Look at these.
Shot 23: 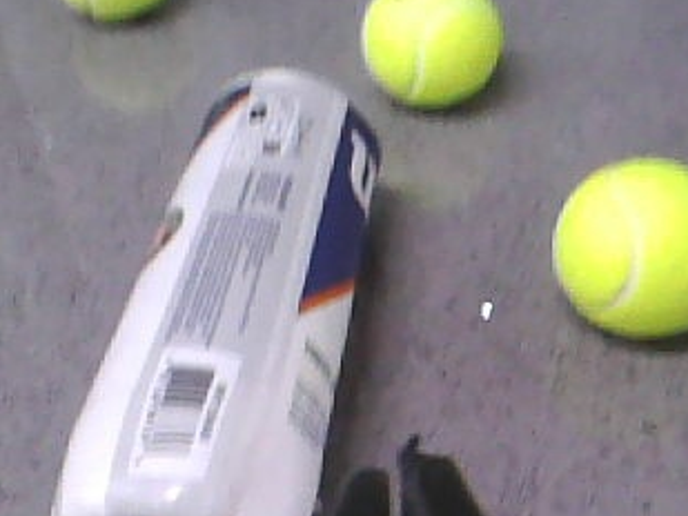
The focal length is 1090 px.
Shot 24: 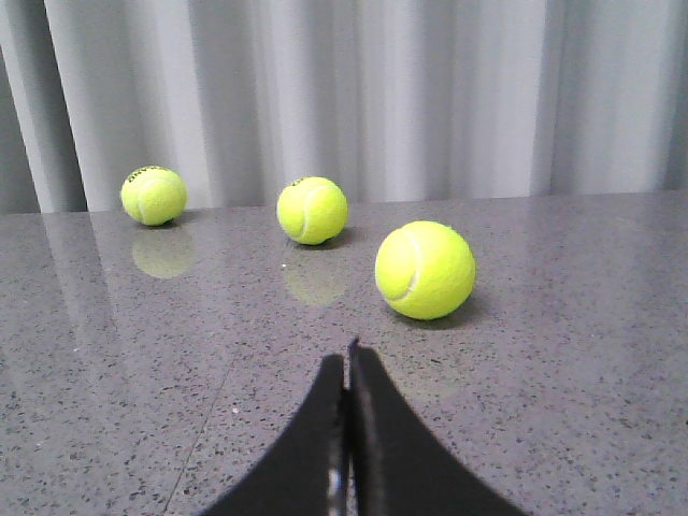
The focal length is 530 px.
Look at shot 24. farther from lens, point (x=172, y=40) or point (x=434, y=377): Point (x=172, y=40)
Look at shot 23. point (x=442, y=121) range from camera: 20.9 inches
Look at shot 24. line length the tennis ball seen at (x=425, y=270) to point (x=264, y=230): 10.9 inches
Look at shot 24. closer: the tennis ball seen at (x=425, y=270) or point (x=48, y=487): Point (x=48, y=487)
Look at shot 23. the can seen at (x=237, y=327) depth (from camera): 12.9 inches
